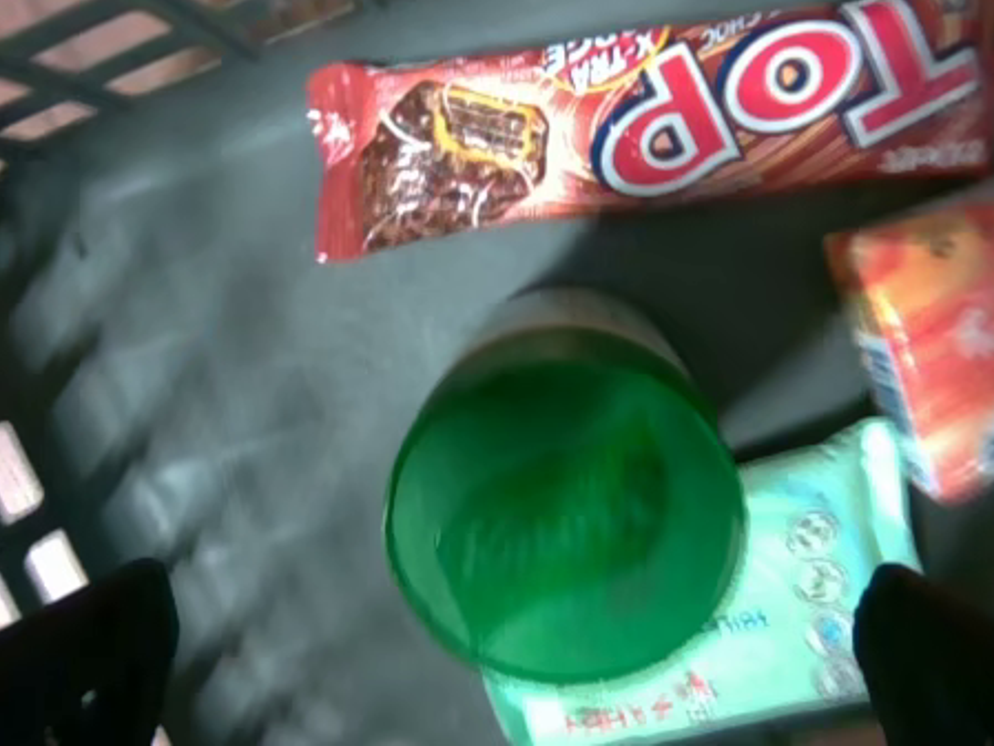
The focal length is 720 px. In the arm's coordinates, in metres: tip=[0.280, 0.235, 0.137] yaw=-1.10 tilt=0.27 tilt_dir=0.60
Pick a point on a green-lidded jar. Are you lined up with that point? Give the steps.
Green-lidded jar: pixel (561, 514)
Going straight down, the gripper lands at: (511, 508)
Offset right in the image ≈ 0.009 m
Offset up in the image ≈ -0.001 m
Image right, in the arm's axes = (cos(yaw), sin(yaw)) = (cos(-1.10), sin(-1.10)) = (0.454, -0.891)
Image up, in the arm's axes = (-sin(yaw), cos(yaw)) = (0.891, 0.454)
Move = offset right · image right + offset up · image up = 0.009 · (0.454, -0.891) + (-0.001) · (0.891, 0.454) = (0.003, -0.008) m
New position = tip + move = (0.280, 0.235) + (0.003, -0.008) = (0.283, 0.227) m
Length of the move = √(0.003² + (-0.008)²) = 0.009 m
Lined up (within 0.02 m)? 0.009 < 0.02, so yes
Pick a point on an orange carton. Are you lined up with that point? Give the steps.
Orange carton: pixel (992, 326)
Going straight down, the gripper lands at: (511, 508)
Offset right in the image ≈ 0.114 m
Offset up in the image ≈ 0.025 m
Image right, in the arm's axes = (cos(yaw), sin(yaw)) = (cos(-1.10), sin(-1.10)) = (0.454, -0.891)
Image up, in the arm's axes = (-sin(yaw), cos(yaw)) = (0.891, 0.454)
Move = offset right · image right + offset up · image up = 0.114 · (0.454, -0.891) + 0.025 · (0.891, 0.454) = (0.074, -0.090) m
New position = tip + move = (0.280, 0.235) + (0.074, -0.090) = (0.354, 0.145) m
Length of the move = √(0.074² + (-0.090)²) = 0.117 m
Lined up (within 0.02 m)? 0.117 ≥ 0.02, so no
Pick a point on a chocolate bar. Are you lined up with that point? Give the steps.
Chocolate bar: pixel (660, 116)
Going straight down, the gripper lands at: (511, 508)
Offset right in the image ≈ 0.035 m
Offset up in the image ≈ 0.074 m
Image right, in the arm's axes = (cos(yaw), sin(yaw)) = (cos(-1.10), sin(-1.10)) = (0.454, -0.891)
Image up, in the arm's axes = (-sin(yaw), cos(yaw)) = (0.891, 0.454)
Move = offset right · image right + offset up · image up = 0.035 · (0.454, -0.891) + 0.074 · (0.891, 0.454) = (0.082, 0.002) m
New position = tip + move = (0.280, 0.235) + (0.082, 0.002) = (0.362, 0.237) m
Length of the move = √(0.082² + 0.002²) = 0.082 m
Lined up (within 0.02 m)? 0.082 ≥ 0.02, so no
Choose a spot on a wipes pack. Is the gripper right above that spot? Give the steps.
Wipes pack: pixel (815, 547)
Going straight down, the gripper lands at: (511, 508)
Offset right in the image ≈ 0.079 m
Offset up in the image ≈ -0.036 m
Image right, in the arm's axes = (cos(yaw), sin(yaw)) = (cos(-1.10), sin(-1.10)) = (0.454, -0.891)
Image up, in the arm's axes = (-sin(yaw), cos(yaw)) = (0.891, 0.454)
Move = offset right · image right + offset up · image up = 0.079 · (0.454, -0.891) + (-0.036) · (0.891, 0.454) = (0.004, -0.087) m
New position = tip + move = (0.280, 0.235) + (0.004, -0.087) = (0.284, 0.148) m
Length of the move = √(0.004² + (-0.087)²) = 0.087 m
Lined up (within 0.02 m)? 0.087 ≥ 0.02, so no
